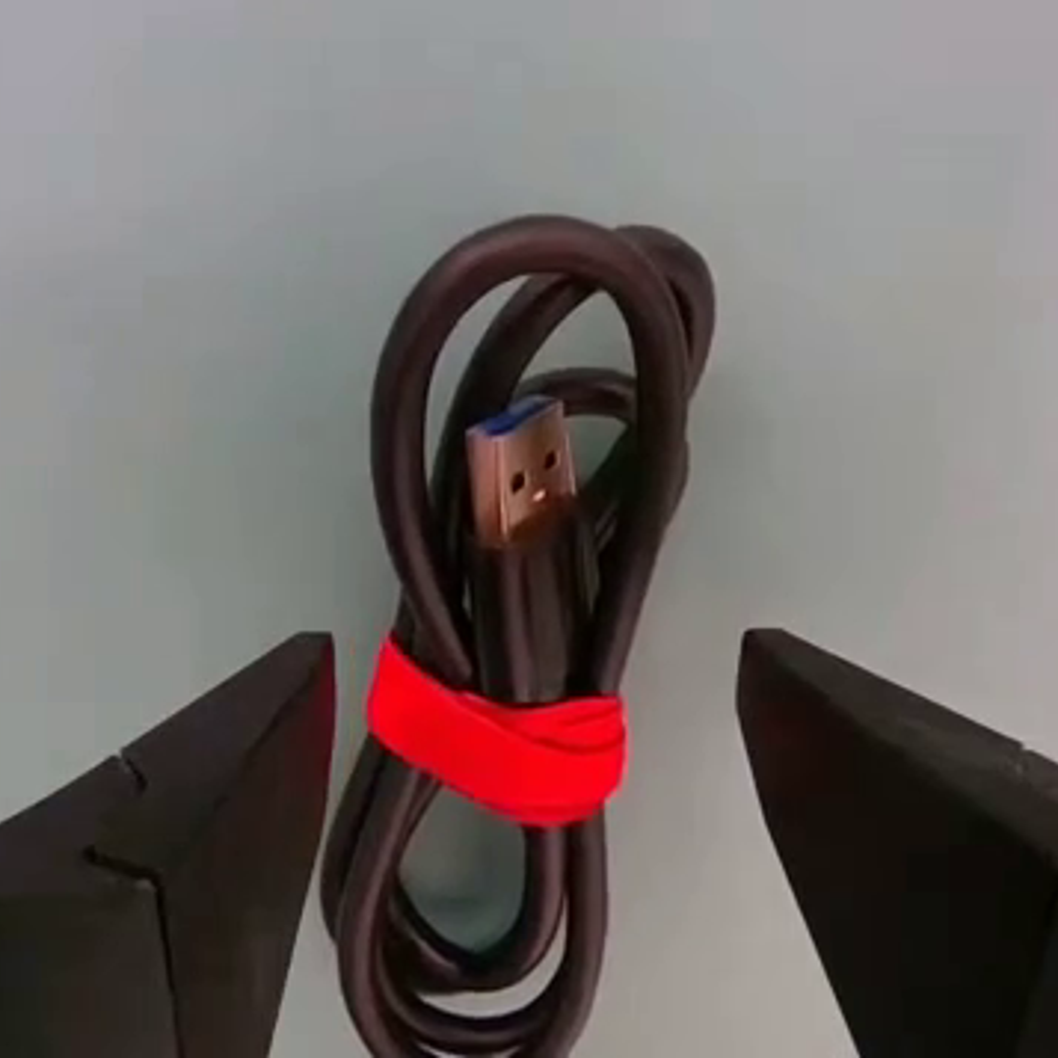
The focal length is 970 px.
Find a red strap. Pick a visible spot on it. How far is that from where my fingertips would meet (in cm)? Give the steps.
Where the fingertips would meet: pixel (561, 688), depth ≈ 10.9 cm
Red strap: pixel (529, 760), depth ≈ 10.9 cm
Ahead = object depth - fingertip depth = 10.9 - 10.9 = 0.0 cm
Right of the fingertips ≈ -0.4 cm
Down from the fingertips ≈ 0.8 cm
Distance = √(ahead² + right² + down²) = √(0.0² + (-0.4)² + 0.8²) = 0.9 cm
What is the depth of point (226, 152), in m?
0.12
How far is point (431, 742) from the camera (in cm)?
11.2
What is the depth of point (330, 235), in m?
0.12
